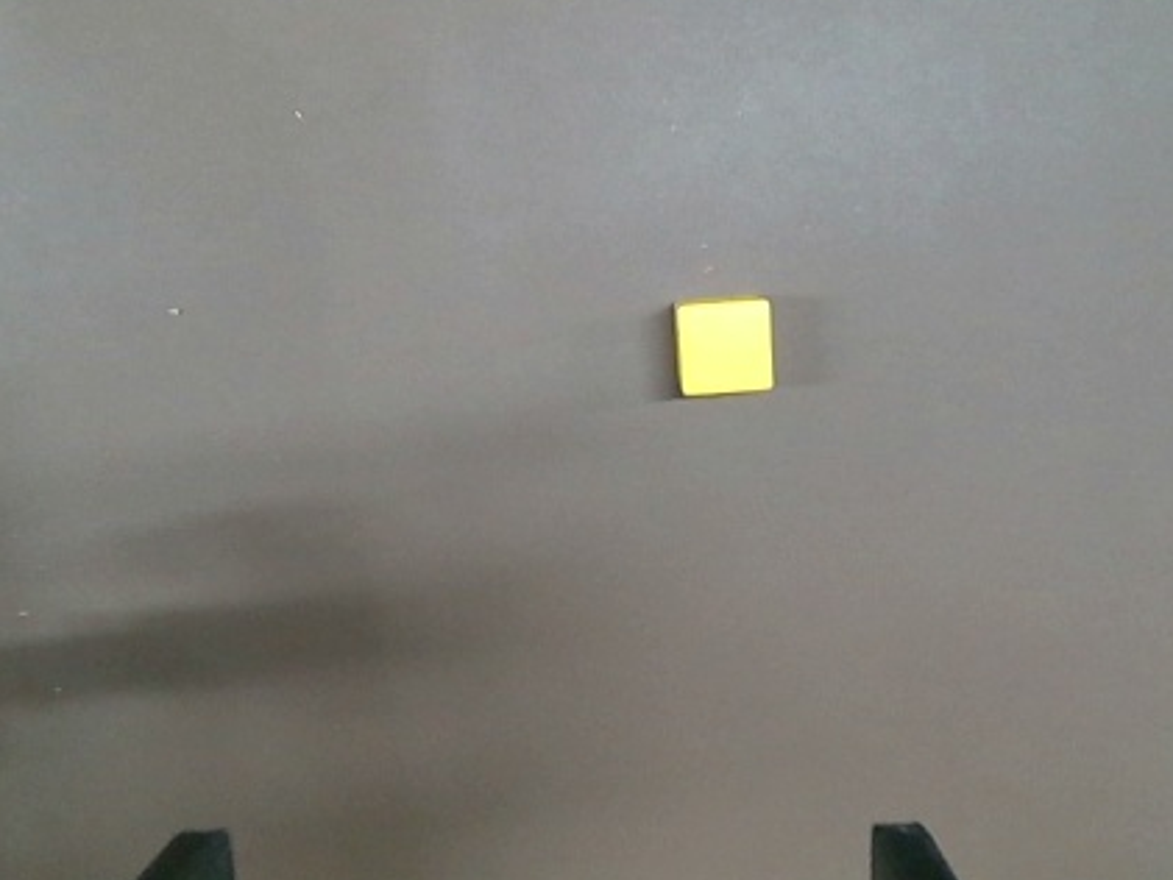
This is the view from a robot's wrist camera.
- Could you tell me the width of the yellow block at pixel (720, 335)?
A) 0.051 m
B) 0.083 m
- A
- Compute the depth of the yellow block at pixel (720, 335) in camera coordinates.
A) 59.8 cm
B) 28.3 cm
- A
